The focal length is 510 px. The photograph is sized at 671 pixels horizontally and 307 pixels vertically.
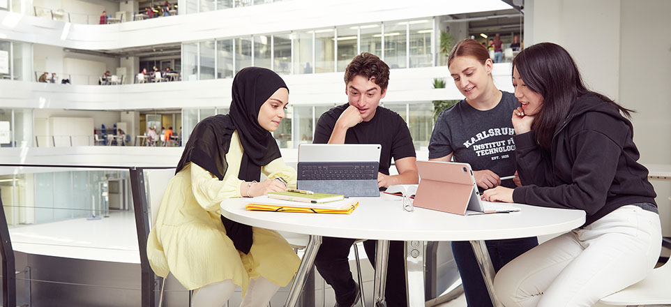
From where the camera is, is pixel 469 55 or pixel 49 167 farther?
pixel 49 167

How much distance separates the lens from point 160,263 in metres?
1.90

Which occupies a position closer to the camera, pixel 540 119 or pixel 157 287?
pixel 540 119

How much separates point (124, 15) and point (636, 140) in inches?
831

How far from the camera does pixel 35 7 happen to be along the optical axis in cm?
1812

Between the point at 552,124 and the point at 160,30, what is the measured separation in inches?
703

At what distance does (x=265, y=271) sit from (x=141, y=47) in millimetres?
19064

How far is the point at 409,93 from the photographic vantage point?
13.4 meters

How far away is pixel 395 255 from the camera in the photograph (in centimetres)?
237

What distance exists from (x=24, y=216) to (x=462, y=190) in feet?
11.3

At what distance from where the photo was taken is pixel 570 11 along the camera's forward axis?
182 inches

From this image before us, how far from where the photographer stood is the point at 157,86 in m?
17.9

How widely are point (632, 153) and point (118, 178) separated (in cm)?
339

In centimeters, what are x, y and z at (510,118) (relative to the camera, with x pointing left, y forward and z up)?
(-79, 228, 15)

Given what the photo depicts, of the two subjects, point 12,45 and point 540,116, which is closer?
point 540,116

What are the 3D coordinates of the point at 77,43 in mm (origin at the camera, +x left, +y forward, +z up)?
(9622, 19031, 4102)

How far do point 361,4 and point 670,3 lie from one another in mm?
9416

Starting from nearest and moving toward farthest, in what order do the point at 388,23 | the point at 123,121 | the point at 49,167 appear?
the point at 49,167 < the point at 388,23 < the point at 123,121

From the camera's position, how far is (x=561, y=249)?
1.67 m

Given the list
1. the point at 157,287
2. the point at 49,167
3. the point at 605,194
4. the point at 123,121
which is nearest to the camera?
the point at 605,194

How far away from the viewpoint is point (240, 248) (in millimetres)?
2000

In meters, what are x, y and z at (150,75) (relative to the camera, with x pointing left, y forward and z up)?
(6.79, 18.70, 2.88)

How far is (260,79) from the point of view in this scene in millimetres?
2051
